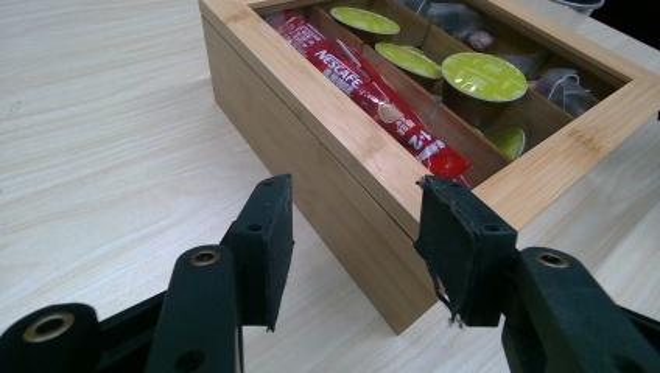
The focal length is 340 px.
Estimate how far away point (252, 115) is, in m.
0.23
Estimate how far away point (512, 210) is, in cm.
13.9
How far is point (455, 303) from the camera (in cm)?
8.1
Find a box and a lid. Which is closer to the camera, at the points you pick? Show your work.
Box: at (315, 139), depth ≈ 16.9 cm
Lid: at (477, 73), depth ≈ 21.0 cm
Depths: 16.9 < 21.0
Closer to the camera: box
